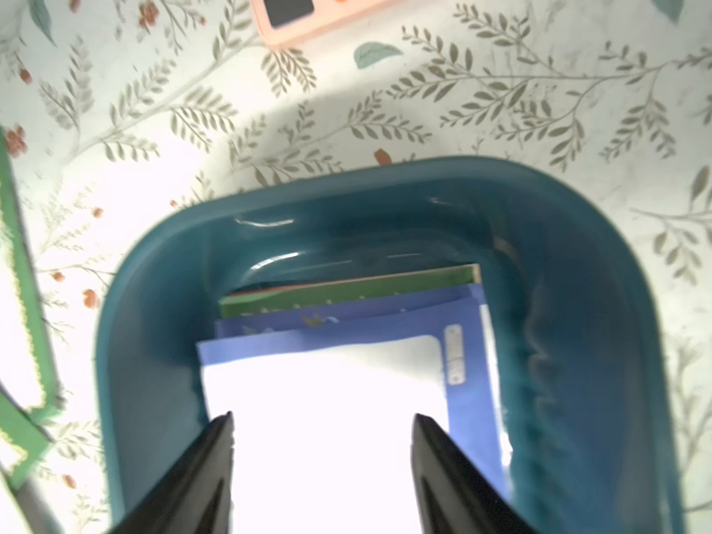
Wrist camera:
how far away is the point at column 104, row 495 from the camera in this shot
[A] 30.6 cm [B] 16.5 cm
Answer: B
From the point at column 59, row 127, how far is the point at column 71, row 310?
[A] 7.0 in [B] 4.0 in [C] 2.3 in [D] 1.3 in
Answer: B
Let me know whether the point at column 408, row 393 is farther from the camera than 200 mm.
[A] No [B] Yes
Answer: A
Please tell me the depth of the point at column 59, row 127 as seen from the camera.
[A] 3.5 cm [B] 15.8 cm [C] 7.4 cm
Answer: B
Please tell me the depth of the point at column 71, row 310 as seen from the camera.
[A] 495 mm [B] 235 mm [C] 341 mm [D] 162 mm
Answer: D
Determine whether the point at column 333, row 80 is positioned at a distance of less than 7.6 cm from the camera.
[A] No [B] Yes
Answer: A
